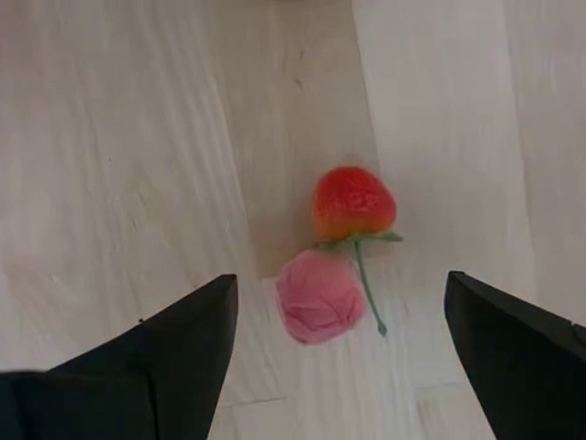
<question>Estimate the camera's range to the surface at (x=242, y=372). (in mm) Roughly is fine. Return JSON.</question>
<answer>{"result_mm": 147}</answer>
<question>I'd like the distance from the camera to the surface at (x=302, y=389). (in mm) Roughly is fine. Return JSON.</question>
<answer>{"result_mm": 146}</answer>
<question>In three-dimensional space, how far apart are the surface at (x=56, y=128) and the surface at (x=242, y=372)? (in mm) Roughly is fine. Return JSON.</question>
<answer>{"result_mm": 109}</answer>
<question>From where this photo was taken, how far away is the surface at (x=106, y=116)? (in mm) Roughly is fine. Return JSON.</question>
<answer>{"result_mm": 139}</answer>
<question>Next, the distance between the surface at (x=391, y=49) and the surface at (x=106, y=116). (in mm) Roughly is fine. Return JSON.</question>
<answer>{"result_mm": 100}</answer>
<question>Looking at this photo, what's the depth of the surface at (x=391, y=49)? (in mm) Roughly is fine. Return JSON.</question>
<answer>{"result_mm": 129}</answer>
